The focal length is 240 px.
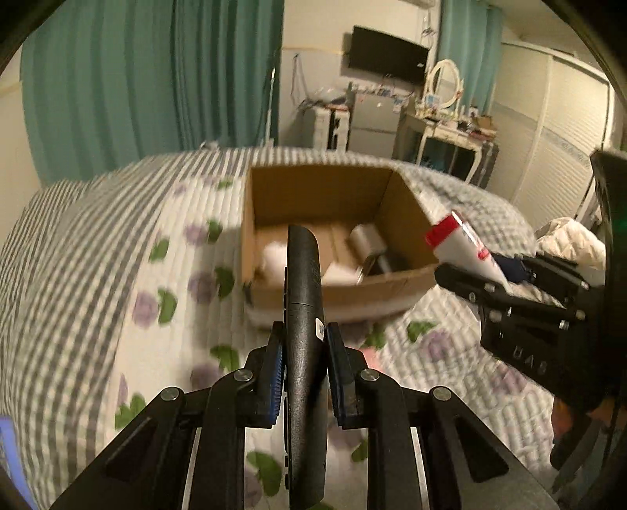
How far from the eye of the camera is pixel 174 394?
0.07 metres

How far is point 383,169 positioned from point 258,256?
0.23 metres

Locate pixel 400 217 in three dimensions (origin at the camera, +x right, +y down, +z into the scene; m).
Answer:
(0.139, -0.075, 0.326)

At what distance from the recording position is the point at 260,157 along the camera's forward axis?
0.51 meters

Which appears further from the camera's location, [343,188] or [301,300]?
[343,188]

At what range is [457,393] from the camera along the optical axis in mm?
212

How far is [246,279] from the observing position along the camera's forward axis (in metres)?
0.20

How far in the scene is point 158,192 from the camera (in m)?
0.35

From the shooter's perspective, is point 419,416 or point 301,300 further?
point 301,300

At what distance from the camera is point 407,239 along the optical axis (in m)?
0.31

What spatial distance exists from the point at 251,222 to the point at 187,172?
0.863 ft

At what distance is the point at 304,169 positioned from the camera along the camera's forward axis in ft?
1.01

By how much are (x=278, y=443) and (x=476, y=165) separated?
8.357 feet

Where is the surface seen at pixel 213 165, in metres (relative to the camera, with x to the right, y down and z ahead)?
(-0.203, -0.230, 0.474)

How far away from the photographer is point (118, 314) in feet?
0.68

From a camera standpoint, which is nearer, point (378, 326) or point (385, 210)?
point (378, 326)

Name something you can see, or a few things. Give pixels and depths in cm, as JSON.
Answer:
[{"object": "black remote", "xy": [304, 345], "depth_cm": 9.9}, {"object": "quilted bedspread", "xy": [98, 275], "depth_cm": 21.0}, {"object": "open cardboard box", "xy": [408, 220], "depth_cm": 30.7}]

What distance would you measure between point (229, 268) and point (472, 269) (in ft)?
0.94
